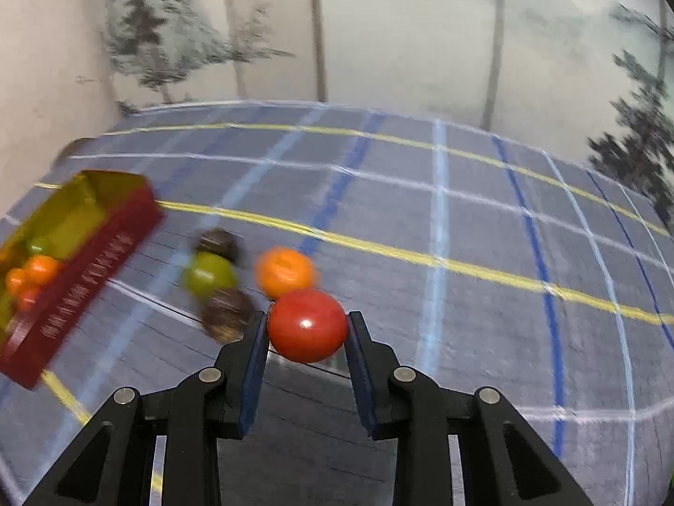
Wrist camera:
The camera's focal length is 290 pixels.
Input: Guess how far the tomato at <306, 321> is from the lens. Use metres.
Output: approx. 0.102 m
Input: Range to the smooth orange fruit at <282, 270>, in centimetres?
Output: approx. 18.5 cm
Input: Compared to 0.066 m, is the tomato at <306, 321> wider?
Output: no
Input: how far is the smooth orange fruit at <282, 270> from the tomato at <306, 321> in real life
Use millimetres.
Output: approx. 85 mm
